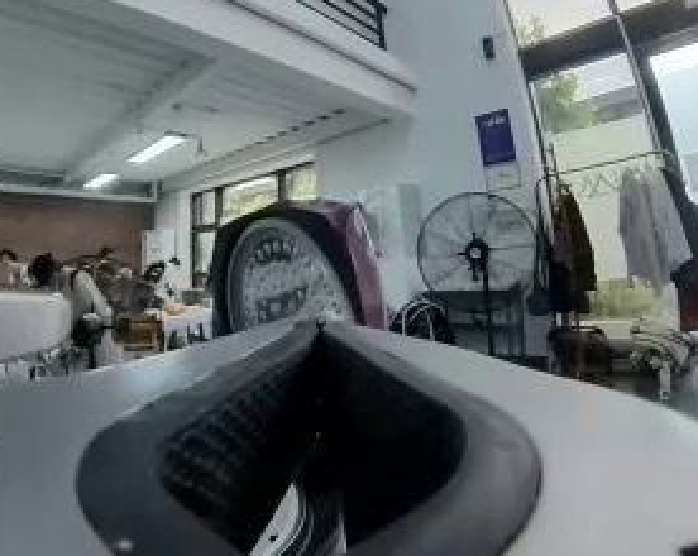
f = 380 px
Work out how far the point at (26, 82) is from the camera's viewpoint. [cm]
231
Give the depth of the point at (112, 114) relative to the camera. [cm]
325
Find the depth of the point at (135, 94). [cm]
286
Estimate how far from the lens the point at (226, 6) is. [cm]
173
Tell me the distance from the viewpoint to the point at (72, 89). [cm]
259
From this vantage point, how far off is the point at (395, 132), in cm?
351
